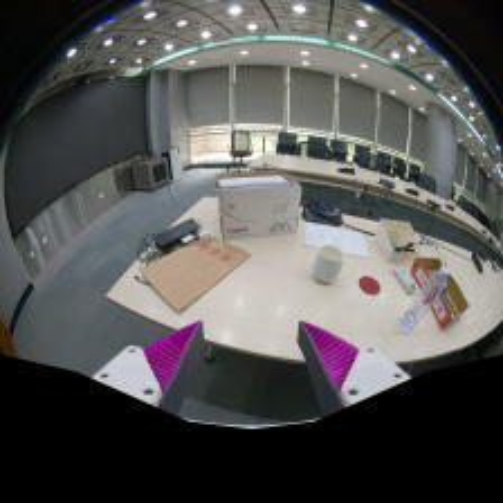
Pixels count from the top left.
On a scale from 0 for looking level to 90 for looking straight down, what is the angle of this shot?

About 38°.

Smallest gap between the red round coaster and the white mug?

About 11 centimetres.

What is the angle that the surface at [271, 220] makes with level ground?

About 90°.

